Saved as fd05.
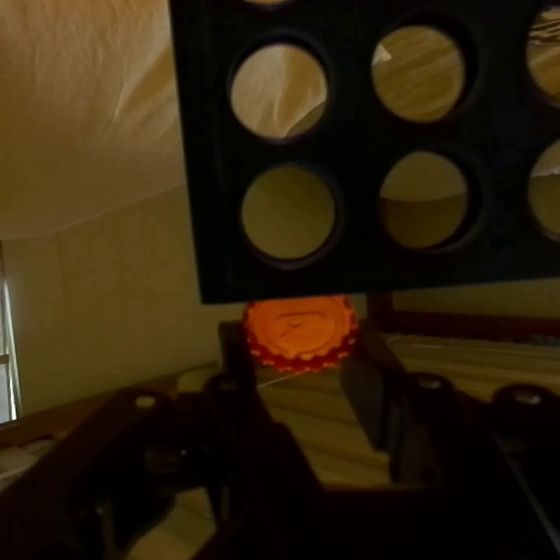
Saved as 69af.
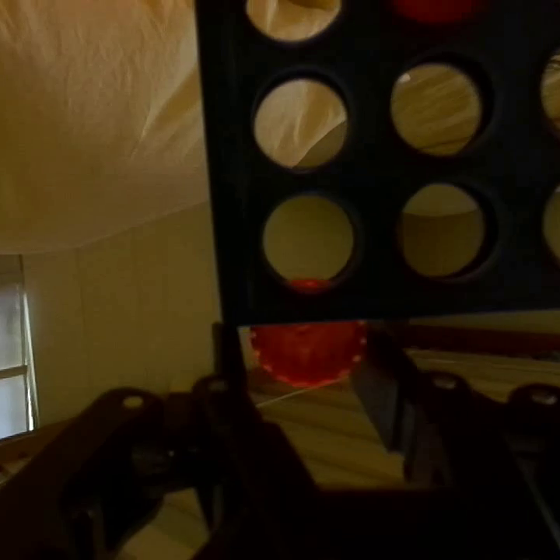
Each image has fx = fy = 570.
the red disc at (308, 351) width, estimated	17 mm.
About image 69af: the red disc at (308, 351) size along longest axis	30 mm.
